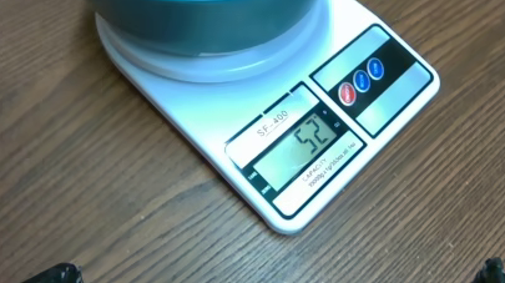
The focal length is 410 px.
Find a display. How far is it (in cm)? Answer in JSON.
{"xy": [308, 139], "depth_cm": 23.5}
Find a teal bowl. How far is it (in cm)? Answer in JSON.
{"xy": [186, 25], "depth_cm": 18.2}
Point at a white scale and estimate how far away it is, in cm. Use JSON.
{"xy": [291, 107], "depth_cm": 24.0}
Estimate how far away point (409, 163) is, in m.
0.25
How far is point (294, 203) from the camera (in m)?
0.22
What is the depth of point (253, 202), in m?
0.22
